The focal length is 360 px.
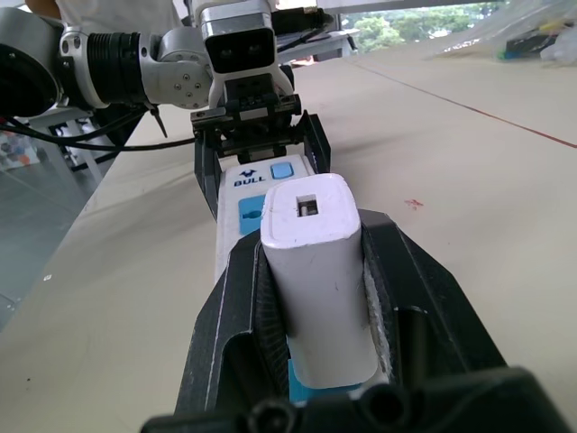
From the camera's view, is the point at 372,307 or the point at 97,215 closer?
the point at 372,307

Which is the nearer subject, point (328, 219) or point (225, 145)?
point (328, 219)

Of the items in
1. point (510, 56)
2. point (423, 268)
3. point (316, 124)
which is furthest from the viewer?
point (510, 56)

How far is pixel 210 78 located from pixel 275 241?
0.830ft

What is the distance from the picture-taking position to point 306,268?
7.5cm

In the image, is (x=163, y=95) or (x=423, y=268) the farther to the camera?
(x=163, y=95)

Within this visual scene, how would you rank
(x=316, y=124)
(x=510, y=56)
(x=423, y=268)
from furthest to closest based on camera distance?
(x=510, y=56), (x=316, y=124), (x=423, y=268)

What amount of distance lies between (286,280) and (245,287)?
0.42 inches

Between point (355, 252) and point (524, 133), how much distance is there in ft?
0.916

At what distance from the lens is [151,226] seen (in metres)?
0.270

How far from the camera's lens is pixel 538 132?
0.914 feet

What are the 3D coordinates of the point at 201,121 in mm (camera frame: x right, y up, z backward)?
(-54, 62, -232)

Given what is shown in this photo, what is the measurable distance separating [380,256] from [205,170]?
0.165 metres

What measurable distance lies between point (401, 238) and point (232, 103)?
18.6cm

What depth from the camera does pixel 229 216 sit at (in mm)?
177

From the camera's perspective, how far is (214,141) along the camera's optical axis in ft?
0.778

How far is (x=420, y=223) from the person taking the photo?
0.201 meters

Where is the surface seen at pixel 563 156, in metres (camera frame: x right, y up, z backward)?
(0.191, 0.041, -0.240)

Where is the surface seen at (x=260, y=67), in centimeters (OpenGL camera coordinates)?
(-1.5, 9.4, -22.4)

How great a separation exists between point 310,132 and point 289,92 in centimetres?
3.8

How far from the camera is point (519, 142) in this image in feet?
0.873

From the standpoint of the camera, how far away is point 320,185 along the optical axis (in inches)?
3.60

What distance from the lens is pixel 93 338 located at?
18.0 cm
